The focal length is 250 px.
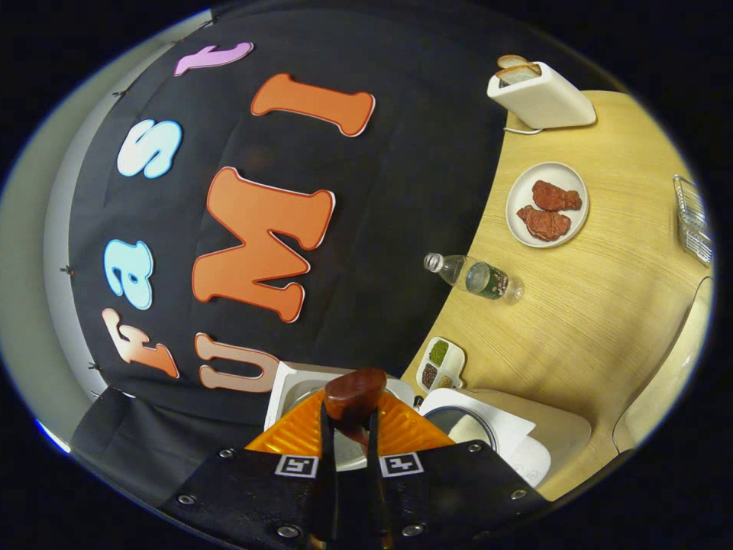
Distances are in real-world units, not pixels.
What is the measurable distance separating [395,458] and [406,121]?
25.72 inches

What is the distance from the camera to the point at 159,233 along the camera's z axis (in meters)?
0.443

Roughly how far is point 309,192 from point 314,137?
0.151m

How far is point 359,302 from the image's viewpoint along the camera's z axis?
0.624 metres

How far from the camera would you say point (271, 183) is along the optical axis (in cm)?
47.2

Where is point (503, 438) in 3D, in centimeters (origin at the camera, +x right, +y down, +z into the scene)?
(16.0, 20.2, 17.8)

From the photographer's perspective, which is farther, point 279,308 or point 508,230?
point 279,308

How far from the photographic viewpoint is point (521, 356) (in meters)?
0.364

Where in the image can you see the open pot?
(462, 428)

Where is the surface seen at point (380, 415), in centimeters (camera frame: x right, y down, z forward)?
(0.9, 7.8, 10.2)

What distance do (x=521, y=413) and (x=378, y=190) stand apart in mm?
544

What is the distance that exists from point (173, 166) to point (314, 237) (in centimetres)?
42.7

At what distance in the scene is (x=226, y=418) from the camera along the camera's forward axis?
2.278 ft

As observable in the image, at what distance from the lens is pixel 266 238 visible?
0.511 metres

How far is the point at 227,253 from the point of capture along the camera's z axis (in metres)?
0.500

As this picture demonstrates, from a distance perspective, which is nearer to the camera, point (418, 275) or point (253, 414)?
point (418, 275)

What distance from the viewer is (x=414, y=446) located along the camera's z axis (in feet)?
0.246

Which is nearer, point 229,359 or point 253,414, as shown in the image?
point 229,359
